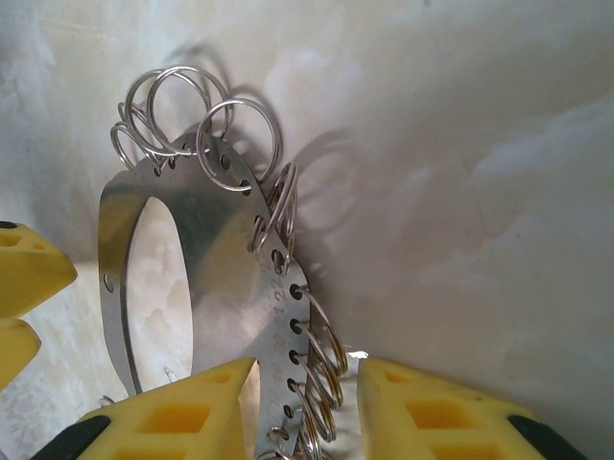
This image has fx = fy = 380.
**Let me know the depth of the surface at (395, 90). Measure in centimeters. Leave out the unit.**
7.2

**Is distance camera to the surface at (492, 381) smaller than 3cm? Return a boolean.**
False

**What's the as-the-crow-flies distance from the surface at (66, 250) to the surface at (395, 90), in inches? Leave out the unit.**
7.9

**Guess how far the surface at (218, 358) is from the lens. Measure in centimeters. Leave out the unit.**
12.8

